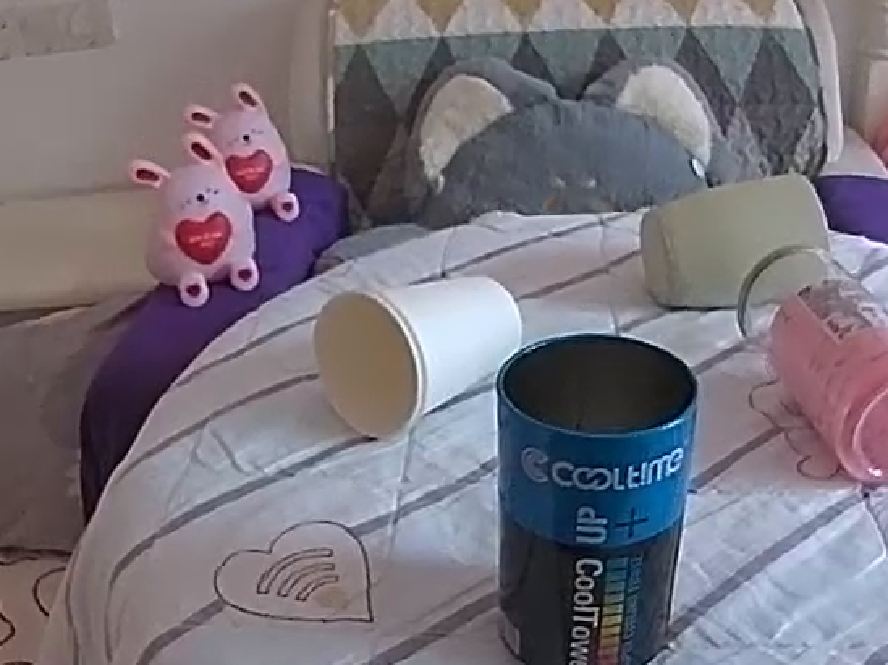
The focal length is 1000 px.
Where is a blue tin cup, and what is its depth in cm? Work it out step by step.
Location: (594, 510)
Endpoints: (498, 508), (686, 508)
Span in pixels = 686 - 498 = 188 px
Real span ~ 6.1 cm
Distance = focal length * real span / span in pixels = 1000 * 6.1 / 188 = 32.4 cm
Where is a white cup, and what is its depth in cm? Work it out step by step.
Location: (416, 353)
Endpoints: (411, 286), (428, 412)
Span in pixels = sqrt((428 - 411)**2 + (412 - 286)**2) = 127 px
Real span ~ 6.1 cm
Distance = focal length * real span / span in pixels = 1000 * 6.1 / 127 = 48.0 cm
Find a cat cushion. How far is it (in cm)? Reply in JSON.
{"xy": [550, 143], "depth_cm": 113.1}
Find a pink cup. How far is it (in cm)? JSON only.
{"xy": [866, 377], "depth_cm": 40.3}
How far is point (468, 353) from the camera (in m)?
0.49
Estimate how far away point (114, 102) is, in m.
1.54
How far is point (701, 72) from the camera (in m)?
1.19
